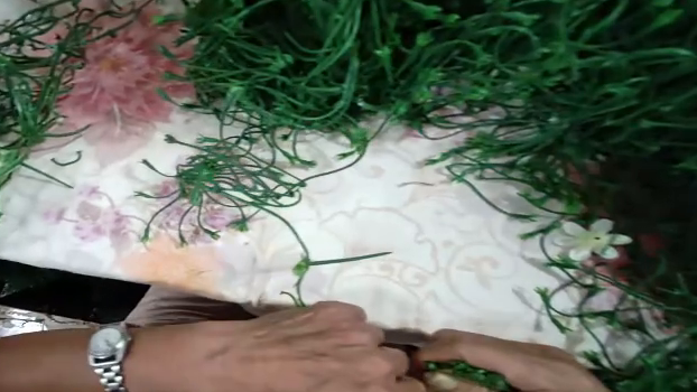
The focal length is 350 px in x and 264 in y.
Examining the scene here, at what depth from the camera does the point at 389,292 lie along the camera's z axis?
249 millimetres

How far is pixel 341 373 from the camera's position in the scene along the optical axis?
0.516 ft

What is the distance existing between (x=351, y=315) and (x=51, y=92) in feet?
0.900

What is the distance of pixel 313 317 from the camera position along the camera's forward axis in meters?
0.180

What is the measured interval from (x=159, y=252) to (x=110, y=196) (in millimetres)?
67

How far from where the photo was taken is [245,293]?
0.221 meters

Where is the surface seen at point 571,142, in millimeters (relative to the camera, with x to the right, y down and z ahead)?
(129, -40, 307)

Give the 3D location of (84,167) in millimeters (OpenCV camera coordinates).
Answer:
(-184, -34, 220)

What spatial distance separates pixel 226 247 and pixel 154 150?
11.0cm

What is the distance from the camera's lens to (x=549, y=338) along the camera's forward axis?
10.60 inches

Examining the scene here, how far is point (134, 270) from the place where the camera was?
20.5 centimetres

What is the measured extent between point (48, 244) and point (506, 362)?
281mm

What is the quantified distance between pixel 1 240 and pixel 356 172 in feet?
0.861

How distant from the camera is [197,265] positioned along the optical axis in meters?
0.218

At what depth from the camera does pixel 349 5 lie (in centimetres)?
18.4

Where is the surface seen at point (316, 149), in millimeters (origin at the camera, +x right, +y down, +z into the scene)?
(-24, -43, 273)

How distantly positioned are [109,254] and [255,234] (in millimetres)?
105

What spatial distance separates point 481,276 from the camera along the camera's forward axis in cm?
27.1
